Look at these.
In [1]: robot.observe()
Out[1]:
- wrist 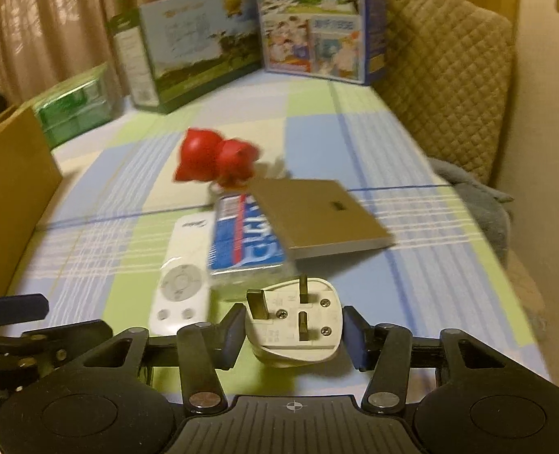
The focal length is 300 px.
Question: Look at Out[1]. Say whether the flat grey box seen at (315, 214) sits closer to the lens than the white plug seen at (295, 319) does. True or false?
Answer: false

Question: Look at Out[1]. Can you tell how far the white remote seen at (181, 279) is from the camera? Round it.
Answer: about 8 in

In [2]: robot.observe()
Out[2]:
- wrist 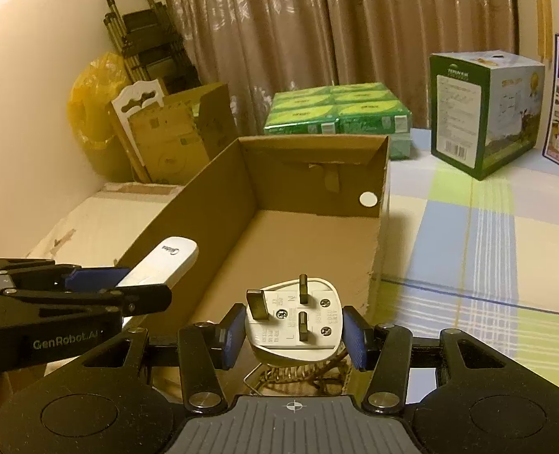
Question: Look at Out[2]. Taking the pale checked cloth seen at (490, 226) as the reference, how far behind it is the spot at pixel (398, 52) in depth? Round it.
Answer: about 34 in

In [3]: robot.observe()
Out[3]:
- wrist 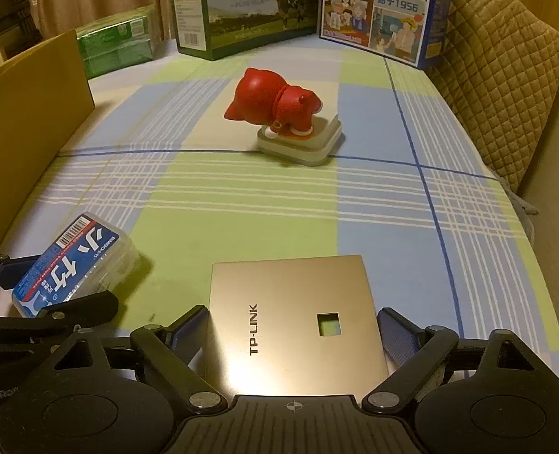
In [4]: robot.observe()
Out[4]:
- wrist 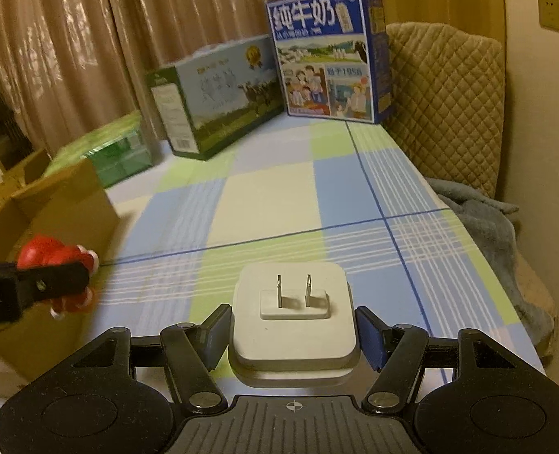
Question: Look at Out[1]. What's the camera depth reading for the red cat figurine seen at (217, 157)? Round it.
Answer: about 9 in

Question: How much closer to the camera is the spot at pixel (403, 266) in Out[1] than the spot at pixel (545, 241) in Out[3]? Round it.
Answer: 15 in

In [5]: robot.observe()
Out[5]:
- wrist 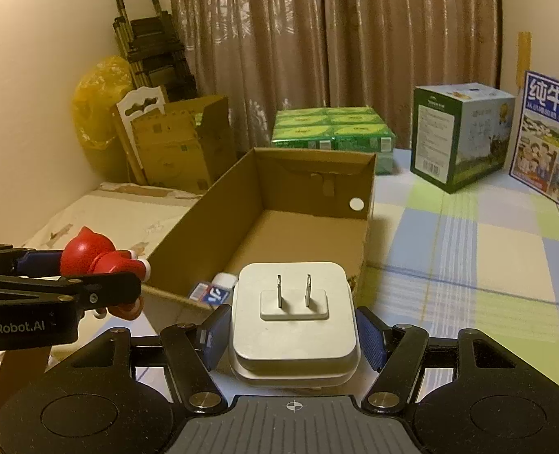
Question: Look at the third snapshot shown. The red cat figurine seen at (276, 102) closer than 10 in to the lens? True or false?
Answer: true

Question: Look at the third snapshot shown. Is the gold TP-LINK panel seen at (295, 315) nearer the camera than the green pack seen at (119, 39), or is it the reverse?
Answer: the gold TP-LINK panel

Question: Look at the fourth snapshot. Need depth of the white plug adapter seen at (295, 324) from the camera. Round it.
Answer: about 5 in

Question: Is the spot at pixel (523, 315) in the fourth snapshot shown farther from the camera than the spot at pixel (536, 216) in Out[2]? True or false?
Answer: true

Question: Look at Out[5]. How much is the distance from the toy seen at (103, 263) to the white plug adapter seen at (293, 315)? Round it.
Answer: about 5 in

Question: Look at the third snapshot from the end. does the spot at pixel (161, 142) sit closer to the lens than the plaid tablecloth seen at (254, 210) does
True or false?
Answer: false

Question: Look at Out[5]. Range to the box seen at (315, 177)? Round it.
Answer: about 20 in

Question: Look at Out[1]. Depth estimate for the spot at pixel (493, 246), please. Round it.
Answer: about 20 in

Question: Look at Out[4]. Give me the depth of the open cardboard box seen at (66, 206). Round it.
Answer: about 13 in

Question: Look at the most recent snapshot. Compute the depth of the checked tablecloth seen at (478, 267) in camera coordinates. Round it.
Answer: about 16 in

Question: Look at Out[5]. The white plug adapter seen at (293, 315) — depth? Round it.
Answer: about 5 in

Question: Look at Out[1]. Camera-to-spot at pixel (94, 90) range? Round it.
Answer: about 18 in

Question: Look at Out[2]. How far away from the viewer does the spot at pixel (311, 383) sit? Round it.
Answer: about 10 in

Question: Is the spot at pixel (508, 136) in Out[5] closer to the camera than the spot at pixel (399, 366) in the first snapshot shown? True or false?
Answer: false

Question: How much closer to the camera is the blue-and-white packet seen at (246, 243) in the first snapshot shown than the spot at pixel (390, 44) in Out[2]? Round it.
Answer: 39 in

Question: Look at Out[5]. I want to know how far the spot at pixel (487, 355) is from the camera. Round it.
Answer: about 3 in

